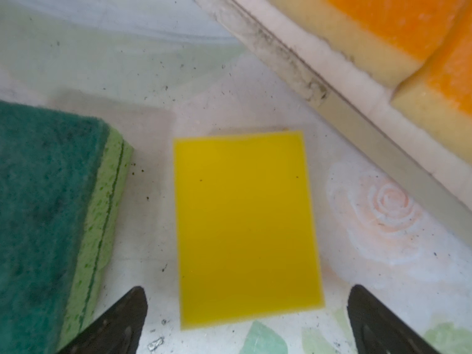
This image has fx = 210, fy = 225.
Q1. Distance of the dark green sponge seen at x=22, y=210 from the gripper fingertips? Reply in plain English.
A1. About 99 mm straight-line.

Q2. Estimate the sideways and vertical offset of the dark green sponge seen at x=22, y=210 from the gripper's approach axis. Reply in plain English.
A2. Move the gripper 91 mm left and 39 mm up.

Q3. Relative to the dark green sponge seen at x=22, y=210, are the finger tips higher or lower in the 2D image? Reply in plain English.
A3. The finger tips are lower in the 2D image.

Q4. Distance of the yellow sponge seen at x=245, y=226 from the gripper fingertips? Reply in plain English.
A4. About 31 mm straight-line.

